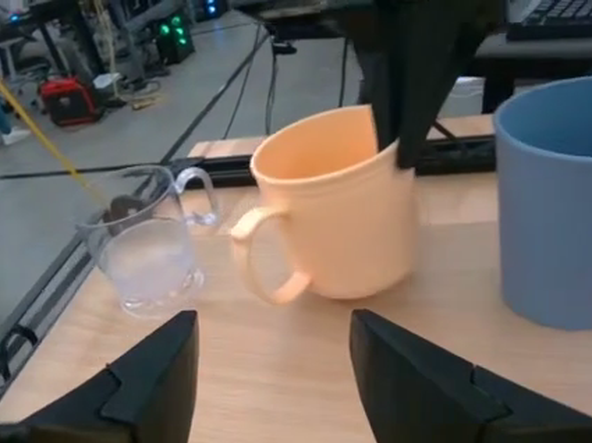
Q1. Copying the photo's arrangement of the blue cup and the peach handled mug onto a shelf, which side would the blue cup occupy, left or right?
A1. right

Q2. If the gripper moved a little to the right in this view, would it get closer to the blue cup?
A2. yes

